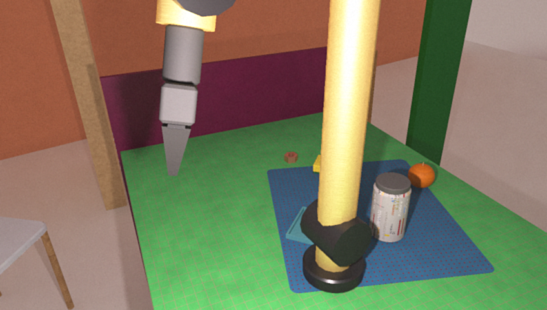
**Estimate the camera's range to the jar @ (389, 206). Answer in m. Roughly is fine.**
0.9 metres

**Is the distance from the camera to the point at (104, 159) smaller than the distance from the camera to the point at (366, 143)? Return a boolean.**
false

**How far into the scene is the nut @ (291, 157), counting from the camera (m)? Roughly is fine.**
1.3 metres

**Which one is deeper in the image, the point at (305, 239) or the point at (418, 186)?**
the point at (418, 186)

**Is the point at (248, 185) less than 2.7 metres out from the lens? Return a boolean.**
true

